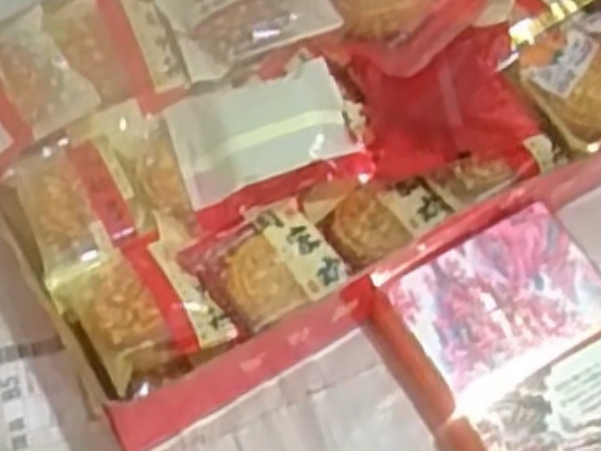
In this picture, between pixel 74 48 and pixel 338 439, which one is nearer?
pixel 338 439

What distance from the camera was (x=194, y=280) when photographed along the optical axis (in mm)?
695

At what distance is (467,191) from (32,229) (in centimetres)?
30.5

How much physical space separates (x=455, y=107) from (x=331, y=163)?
0.309ft

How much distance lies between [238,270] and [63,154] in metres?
0.164

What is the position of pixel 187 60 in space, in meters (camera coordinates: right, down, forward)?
(-0.083, -0.122, 0.765)

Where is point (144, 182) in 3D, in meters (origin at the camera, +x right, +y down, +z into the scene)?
(-0.111, -0.031, 0.737)

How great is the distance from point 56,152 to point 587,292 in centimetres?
38.2

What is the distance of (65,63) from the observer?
757 millimetres

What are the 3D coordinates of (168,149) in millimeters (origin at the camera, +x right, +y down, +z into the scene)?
(-94, -54, 739)

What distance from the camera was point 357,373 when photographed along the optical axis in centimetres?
71.0

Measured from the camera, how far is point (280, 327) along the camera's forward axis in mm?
660

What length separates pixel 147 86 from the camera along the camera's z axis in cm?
76.1

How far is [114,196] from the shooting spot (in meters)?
0.730

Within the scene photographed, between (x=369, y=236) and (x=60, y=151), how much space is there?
0.233 meters

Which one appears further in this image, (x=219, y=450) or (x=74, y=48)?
(x=74, y=48)

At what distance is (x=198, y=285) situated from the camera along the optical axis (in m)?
0.694

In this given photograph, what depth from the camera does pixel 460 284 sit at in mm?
682

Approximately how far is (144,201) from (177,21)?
14.2cm

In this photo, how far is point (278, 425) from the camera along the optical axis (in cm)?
69.0
